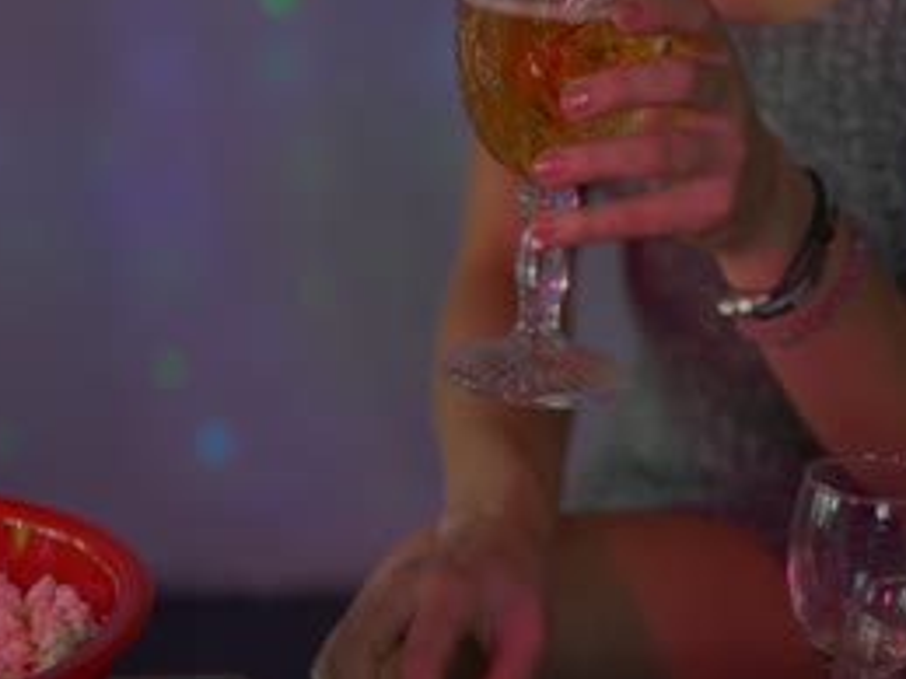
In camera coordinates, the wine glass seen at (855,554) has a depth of 1.114 m.
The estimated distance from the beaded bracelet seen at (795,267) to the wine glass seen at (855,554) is 0.186 m.
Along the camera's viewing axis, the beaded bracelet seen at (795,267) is 1.265 m out.
